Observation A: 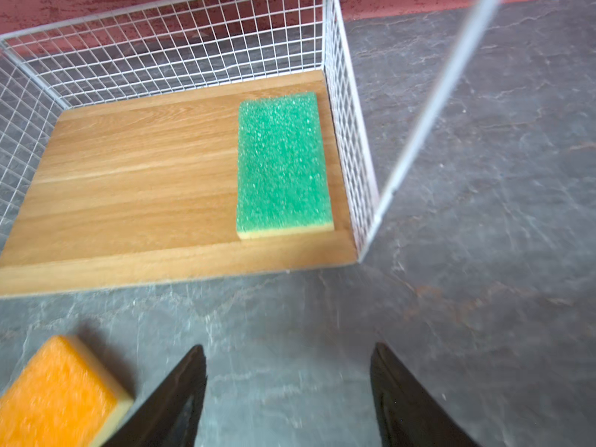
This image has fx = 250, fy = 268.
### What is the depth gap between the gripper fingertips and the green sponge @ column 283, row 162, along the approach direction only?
Approx. 12.5 cm.

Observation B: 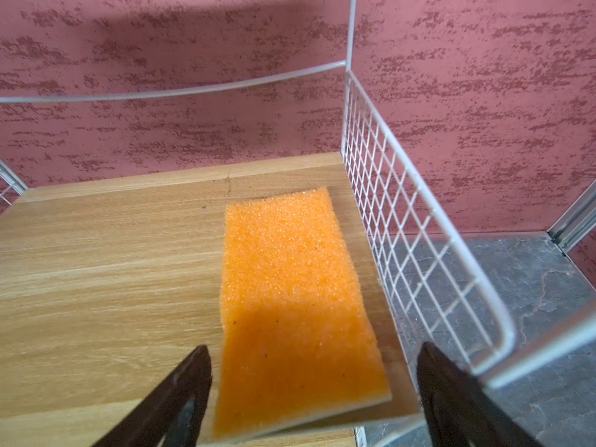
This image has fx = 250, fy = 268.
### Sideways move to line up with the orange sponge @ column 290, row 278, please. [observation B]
Left 0.9 cm.

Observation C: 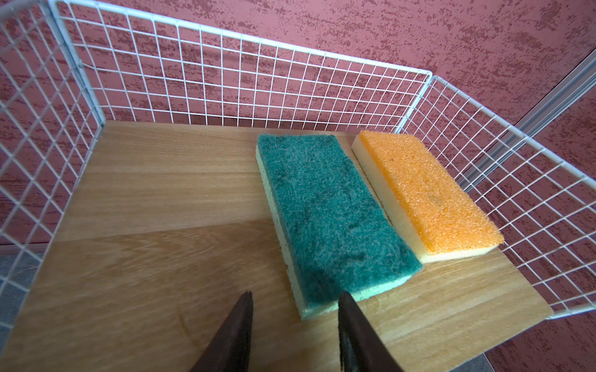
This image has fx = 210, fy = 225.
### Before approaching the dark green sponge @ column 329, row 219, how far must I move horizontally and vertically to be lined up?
Right 2.1 cm; up 1.7 cm.

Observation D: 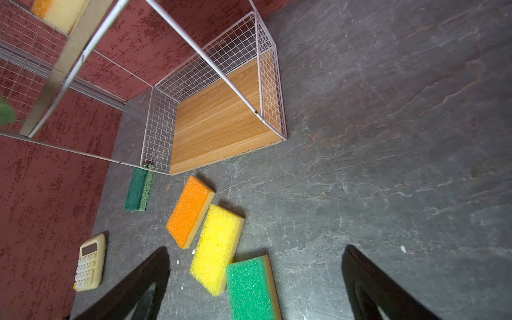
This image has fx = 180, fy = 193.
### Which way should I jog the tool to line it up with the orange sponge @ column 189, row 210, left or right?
Left.

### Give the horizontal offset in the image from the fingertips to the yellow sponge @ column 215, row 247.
Left 5.9 cm.

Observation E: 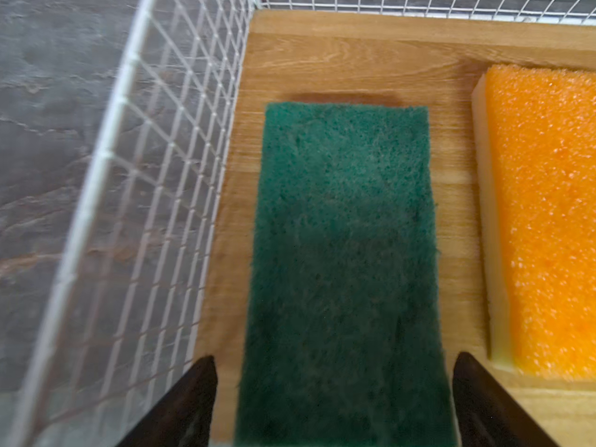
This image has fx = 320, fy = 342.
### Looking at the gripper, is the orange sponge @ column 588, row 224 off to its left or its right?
Right.

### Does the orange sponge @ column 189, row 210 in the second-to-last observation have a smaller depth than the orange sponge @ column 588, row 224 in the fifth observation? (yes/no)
No.

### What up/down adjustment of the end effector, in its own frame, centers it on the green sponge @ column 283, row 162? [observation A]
Up 3.7 cm.

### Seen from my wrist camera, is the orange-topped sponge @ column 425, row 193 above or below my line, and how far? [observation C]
Up 1.0 cm.

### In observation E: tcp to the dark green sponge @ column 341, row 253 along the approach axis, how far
Approx. 3.4 cm.

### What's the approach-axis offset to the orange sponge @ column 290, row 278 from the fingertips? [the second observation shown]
Approx. 4.0 cm.

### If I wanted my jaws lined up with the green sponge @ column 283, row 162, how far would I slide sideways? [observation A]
Right 0.2 cm.

